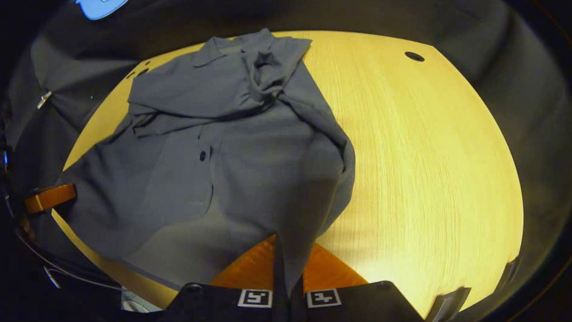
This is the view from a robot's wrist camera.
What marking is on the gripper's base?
It has black-and-white square markers on it.

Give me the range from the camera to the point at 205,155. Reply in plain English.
24.4 centimetres.

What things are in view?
Dark gray garment, table, orange gripper fingers, square markers, dark cloth surroundings

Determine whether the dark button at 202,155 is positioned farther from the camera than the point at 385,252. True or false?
True

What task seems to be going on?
Folding a garment

